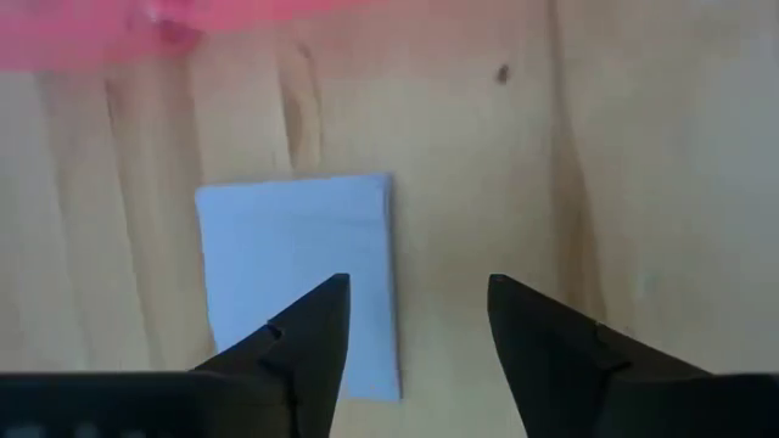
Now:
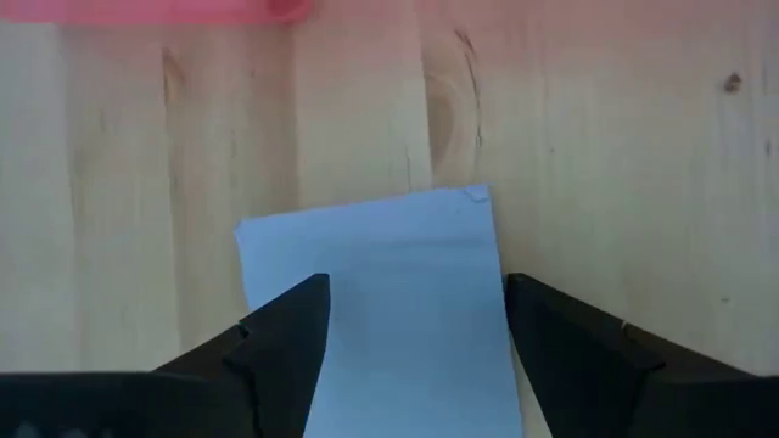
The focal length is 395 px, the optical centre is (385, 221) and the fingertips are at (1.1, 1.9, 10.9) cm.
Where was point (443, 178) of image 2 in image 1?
[299, 169]
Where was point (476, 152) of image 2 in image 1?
[321, 150]
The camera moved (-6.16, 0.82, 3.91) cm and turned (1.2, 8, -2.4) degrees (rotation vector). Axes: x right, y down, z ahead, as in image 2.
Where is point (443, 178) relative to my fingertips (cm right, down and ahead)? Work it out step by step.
Same point in image 1: (299, 169)
Lens distortion: small
Without the rotation = (299, 169) rotated by (-1.2, -8, 2.4) degrees = (242, 171)
Disparity in x = 242 - 443 = -201 px
Pixels from centre = 242 - 385 = -143 px
Depth = (focal length * move right - pixels from centre * move ahead) / disparity = (395 * (-6.16) - (-143) * 3.91) / (-201) = (-2433.2 - (-559.13)) / (-201) = -1874.07 / (-201) = 9.3 cm
Right of the camera = (x - centre x) * depth / focal length = (443 - 385) * 9.3 / 395 = 1.4 cm
Down from the camera = (y - centre y) * depth / focal length = (178 - 221) * 9.3 / 395 = -1.0 cm
Offset = (right, down, depth) - fingertips = (1.4, -1.0, 9.3) - (1.1, 1.9, 10.9) = (0.3, -2.9, -1.6) cm
Between the fingers? no
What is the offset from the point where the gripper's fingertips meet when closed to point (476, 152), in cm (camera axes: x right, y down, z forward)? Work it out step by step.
Same point in image 1: (321, 150)
Lens distortion: small
Without the rotation = (321, 150) rotated by (-1.2, -8, 2.4) degrees = (266, 152)
Disparity in x = 266 - 476 = -210 px
Pixels from centre = 266 - 385 = -119 px
Depth = (focal length * move right - pixels from centre * move ahead) / disparity = (395 * (-6.16) - (-119) * 3.91) / (-210) = (-2433.2 - (-465.29)) / (-210) = -1967.91 / (-210) = 9.4 cm
Right of the camera = (x - centre x) * depth / focal length = (476 - 385) * 9.4 / 395 = 2.2 cm
Down from the camera = (y - centre y) * depth / focal length = (152 - 221) * 9.4 / 395 = -1.6 cm
Offset = (right, down, depth) - fingertips = (2.2, -1.6, 9.4) - (1.1, 1.9, 10.9) = (1.1, -3.5, -1.5) cm
Between the fingers? no
